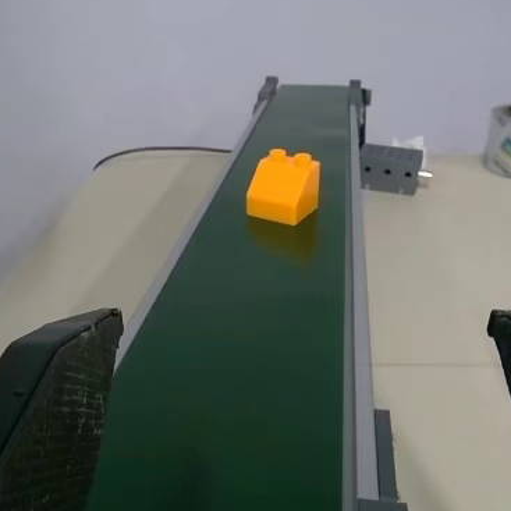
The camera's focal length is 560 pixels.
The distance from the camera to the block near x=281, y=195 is 28 centimetres.
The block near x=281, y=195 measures 3 centimetres across.
